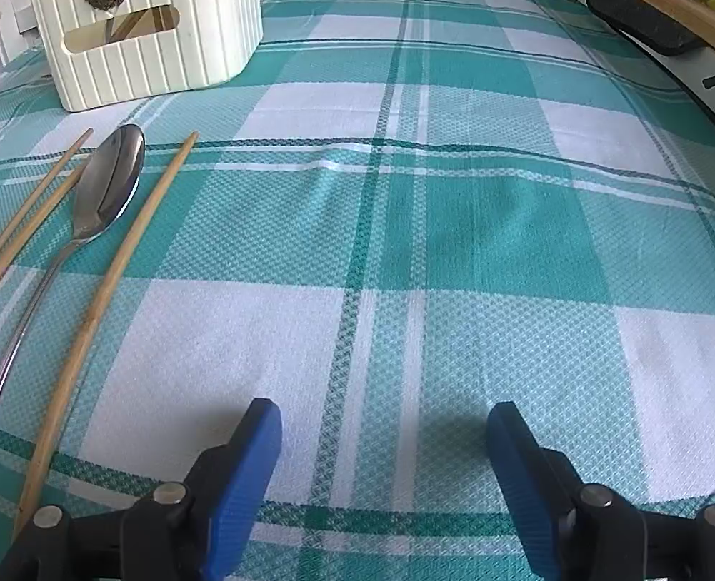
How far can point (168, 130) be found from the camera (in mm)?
238

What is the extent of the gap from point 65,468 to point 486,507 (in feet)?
0.43

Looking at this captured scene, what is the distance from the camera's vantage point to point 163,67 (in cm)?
25.6

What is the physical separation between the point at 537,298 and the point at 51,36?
35.1cm

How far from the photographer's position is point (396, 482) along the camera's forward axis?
112 mm

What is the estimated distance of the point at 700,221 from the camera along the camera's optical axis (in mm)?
178

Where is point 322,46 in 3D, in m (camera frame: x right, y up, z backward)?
(-0.031, 0.199, -0.317)

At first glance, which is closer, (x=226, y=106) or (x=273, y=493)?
(x=273, y=493)

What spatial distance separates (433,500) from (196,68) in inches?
11.42

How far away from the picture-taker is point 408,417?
0.12 metres

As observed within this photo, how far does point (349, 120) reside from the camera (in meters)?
0.23

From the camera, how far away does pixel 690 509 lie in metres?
0.10

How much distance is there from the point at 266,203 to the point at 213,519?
143 millimetres

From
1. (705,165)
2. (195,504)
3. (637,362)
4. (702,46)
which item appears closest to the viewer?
(195,504)

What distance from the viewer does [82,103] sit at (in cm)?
26.7

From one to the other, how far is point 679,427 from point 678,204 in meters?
0.14

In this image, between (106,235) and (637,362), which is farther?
(106,235)

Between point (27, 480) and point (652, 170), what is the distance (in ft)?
1.07

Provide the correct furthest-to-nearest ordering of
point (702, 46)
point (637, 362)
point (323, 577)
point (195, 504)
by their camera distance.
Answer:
point (702, 46) → point (637, 362) → point (323, 577) → point (195, 504)

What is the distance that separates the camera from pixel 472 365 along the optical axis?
0.13 metres

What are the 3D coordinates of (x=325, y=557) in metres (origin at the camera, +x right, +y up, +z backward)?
(-0.009, -0.069, -0.099)

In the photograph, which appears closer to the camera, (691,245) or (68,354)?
(68,354)

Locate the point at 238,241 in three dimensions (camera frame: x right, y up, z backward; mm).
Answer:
(-48, 20, -171)
